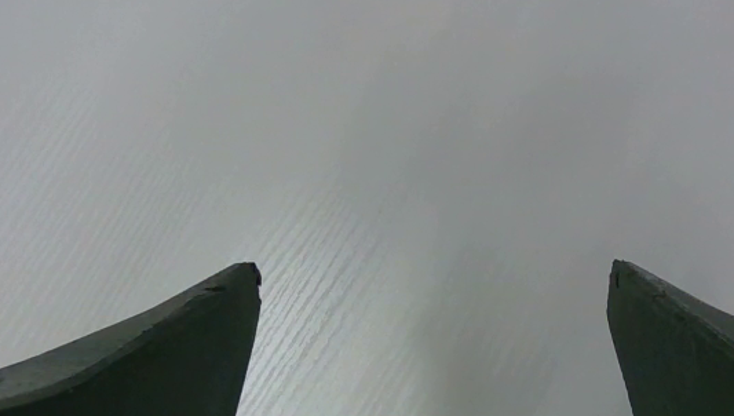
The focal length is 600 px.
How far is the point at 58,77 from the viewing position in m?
0.292

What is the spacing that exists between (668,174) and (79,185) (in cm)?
24.9

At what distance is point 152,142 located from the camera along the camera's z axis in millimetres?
273

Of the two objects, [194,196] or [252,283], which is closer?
[252,283]

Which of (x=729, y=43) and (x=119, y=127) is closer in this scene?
(x=729, y=43)

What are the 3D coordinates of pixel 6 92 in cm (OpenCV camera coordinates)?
(-16.7, -5.4, 29.7)

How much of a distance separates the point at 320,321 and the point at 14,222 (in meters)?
0.147

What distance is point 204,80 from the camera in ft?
0.900

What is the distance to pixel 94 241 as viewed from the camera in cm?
26.9

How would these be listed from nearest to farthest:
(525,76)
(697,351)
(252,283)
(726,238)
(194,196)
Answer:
(697,351) < (252,283) < (726,238) < (525,76) < (194,196)

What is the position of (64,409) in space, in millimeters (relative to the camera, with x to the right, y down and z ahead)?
(-37, 25, 77)

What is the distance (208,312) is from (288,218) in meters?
0.132

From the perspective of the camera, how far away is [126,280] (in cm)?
26.1

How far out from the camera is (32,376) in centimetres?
8.5

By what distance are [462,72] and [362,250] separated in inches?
3.35

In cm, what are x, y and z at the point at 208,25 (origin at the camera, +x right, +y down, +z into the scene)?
(-7.1, -8.3, 28.0)

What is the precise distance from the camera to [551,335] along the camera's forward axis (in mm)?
217

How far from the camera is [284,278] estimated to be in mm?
246

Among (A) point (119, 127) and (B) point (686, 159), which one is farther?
(A) point (119, 127)

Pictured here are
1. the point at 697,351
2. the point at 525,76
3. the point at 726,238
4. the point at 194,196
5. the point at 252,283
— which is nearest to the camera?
the point at 697,351

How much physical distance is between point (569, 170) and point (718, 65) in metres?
0.074

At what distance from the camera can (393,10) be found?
0.858ft
